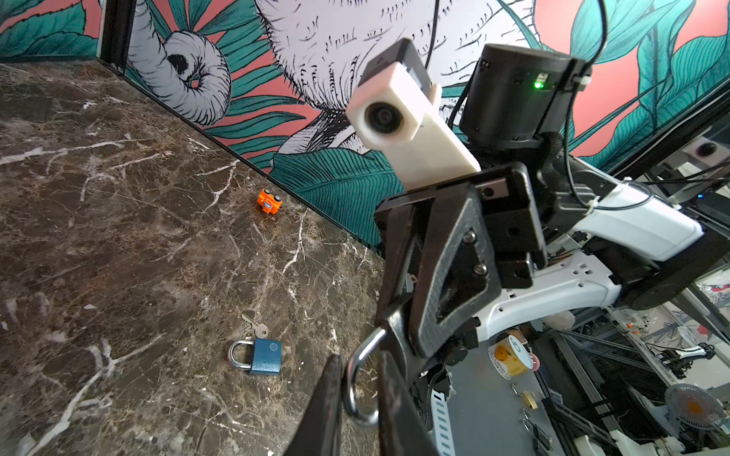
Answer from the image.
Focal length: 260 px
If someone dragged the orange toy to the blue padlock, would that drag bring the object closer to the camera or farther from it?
Closer
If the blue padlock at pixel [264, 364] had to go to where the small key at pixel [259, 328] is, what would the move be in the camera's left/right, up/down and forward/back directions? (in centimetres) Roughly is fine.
Left by 2 cm, up by 3 cm, forward by 4 cm
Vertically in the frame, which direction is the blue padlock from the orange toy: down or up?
Down
